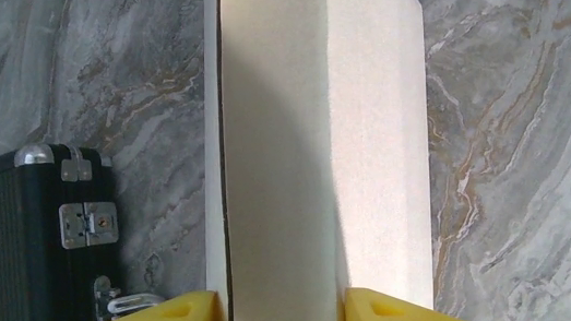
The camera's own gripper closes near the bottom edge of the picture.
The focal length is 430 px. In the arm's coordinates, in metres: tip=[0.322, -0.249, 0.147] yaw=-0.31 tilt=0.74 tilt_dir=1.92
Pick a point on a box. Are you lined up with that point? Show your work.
Box: at (323, 108)
Going straight down, the gripper lands at: (279, 313)
Error right in the image: about 0.013 m
Error up in the image: about 0.043 m
Image right, in the arm's axes = (cos(yaw), sin(yaw)) = (cos(-0.31), sin(-0.31)) = (0.952, -0.305)
Image up, in the arm's axes = (-sin(yaw), cos(yaw)) = (0.305, 0.952)
Move = error right * image right + error up * image up = 0.013 * (0.952, -0.305) + 0.043 * (0.305, 0.952) = (0.025, 0.037) m
Target = tip + move = (0.322, -0.249) + (0.025, 0.037) = (0.347, -0.212) m
Distance to move = sqrt(0.025^2 + 0.037^2) = 0.045 m
Lined up (within 0.02 m)? 0.045 >= 0.02, so no
